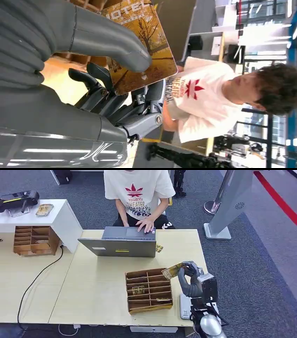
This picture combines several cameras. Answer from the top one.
The spot at pixel 57,68 has a depth from the camera of 34 cm.
The camera is separated from the spot at pixel 170,13 by 37 cm.
The segment joining the spot at pixel 50,77 and the spot at pixel 51,67 has a length of 2 cm.
The spot at pixel 51,67 has a depth from the camera of 33 cm.
The spot at pixel 62,73 appears at a camera distance of 35 cm.
